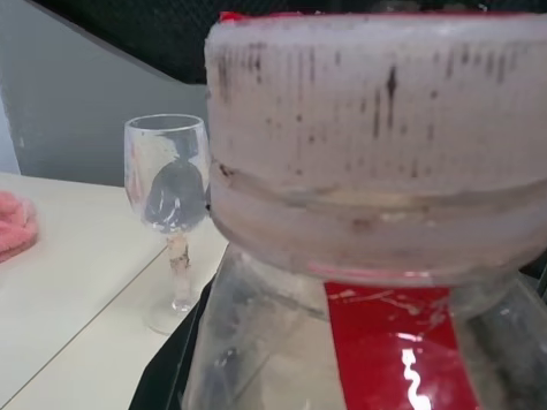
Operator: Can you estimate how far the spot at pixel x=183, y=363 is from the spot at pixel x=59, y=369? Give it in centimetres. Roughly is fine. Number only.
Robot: 33
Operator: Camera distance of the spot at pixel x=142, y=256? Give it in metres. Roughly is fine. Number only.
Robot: 0.51
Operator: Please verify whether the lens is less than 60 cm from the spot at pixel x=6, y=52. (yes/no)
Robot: no
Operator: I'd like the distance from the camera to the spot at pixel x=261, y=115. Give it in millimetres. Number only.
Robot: 64
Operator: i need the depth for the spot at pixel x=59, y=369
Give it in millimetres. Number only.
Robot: 347
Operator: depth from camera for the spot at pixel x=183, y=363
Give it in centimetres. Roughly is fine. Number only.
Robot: 7
